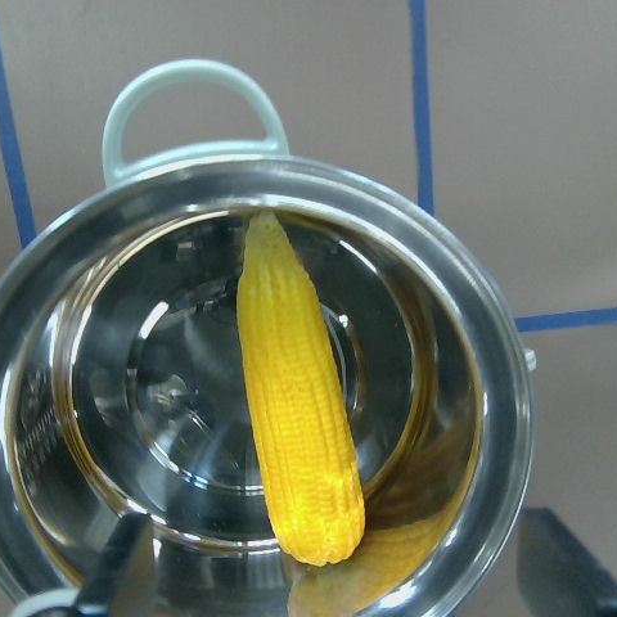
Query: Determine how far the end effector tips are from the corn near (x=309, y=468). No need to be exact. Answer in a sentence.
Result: From the fingertips, the distance to the corn near (x=309, y=468) comes to 0.12 m.
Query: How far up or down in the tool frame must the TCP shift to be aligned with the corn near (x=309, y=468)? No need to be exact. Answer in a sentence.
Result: In the tool frame, the vertical correction needed to align with the corn near (x=309, y=468) is 0.03 m down.
